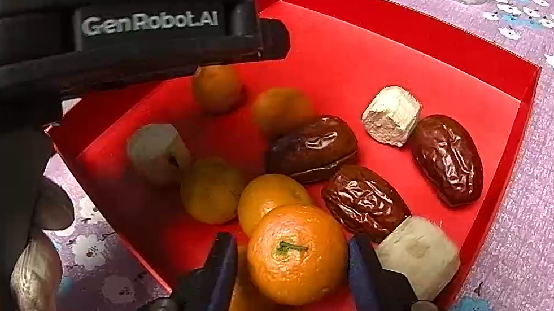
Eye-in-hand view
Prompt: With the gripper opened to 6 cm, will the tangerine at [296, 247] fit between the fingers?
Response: yes

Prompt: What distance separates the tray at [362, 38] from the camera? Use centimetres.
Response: 25.9 cm

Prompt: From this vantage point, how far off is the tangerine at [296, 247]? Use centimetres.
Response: 11.1 cm

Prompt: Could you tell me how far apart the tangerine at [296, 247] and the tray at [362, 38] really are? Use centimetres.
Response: 19.8 cm

